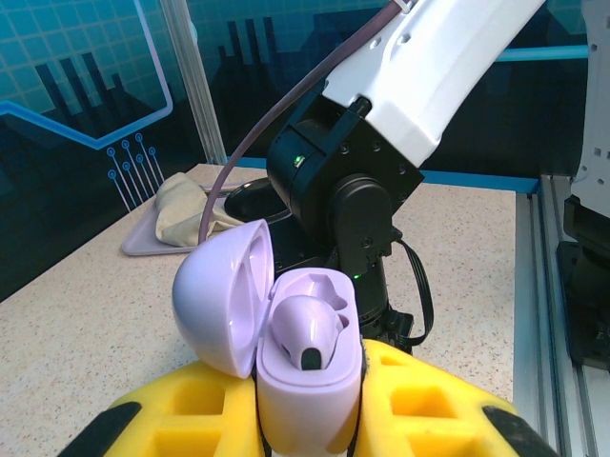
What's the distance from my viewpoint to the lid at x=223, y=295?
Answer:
Approximately 0.063 m.
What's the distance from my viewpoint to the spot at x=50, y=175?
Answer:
Approximately 0.618 m.
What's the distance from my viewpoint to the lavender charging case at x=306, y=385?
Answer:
Approximately 0.062 m.
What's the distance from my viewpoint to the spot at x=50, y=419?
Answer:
Approximately 0.393 m.
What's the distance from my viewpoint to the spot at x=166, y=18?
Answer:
Approximately 0.781 m.
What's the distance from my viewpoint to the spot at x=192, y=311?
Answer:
Approximately 0.064 m.
